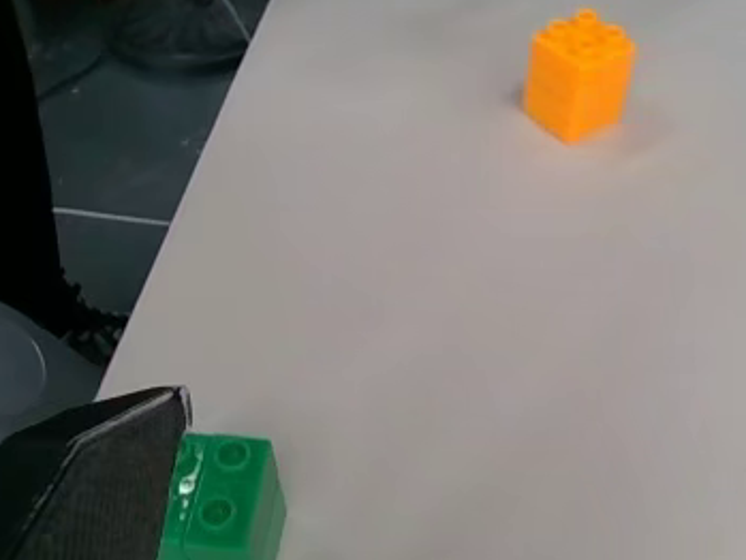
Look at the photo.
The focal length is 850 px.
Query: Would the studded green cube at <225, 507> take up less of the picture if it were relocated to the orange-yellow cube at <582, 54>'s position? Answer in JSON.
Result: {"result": "yes"}
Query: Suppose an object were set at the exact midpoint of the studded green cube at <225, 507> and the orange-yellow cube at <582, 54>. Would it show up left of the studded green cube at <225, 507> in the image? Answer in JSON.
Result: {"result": "no"}
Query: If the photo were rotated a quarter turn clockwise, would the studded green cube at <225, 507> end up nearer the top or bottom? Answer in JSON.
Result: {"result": "top"}
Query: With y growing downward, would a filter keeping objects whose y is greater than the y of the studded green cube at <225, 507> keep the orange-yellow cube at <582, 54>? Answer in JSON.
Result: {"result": "no"}
